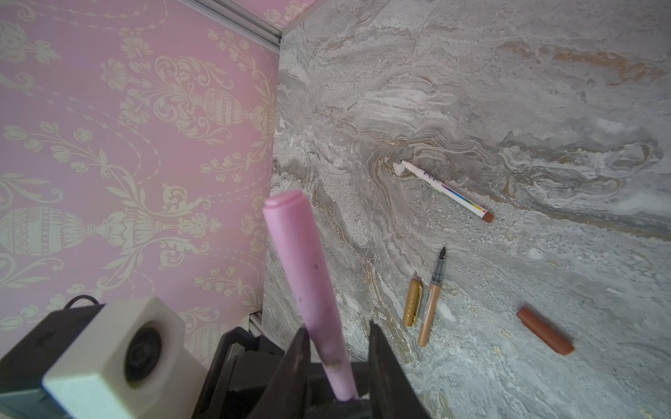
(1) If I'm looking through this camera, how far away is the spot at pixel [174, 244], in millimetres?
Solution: About 541 mm
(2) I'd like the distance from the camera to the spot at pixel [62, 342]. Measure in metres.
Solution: About 0.082 m
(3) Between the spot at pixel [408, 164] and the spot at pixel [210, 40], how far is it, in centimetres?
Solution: About 55.5 cm
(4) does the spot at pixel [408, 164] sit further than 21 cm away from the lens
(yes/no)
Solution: Yes
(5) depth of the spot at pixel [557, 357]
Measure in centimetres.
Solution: About 21.3 cm
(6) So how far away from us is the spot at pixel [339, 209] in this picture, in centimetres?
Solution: About 42.3 cm
